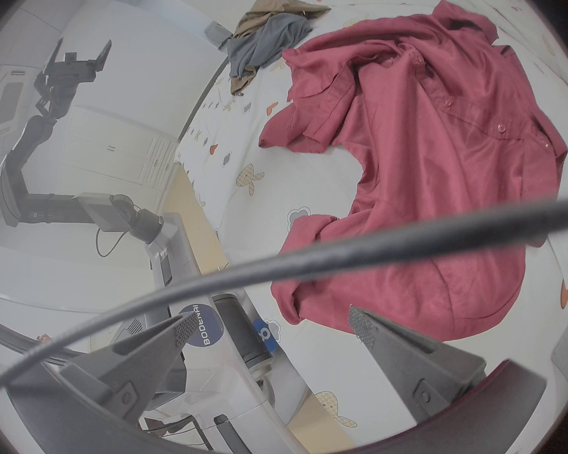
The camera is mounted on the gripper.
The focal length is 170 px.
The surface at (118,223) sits 31.3 centimeters from the camera.
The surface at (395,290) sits 14.8 centimeters from the camera.
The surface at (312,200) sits 25.9 centimeters from the camera.
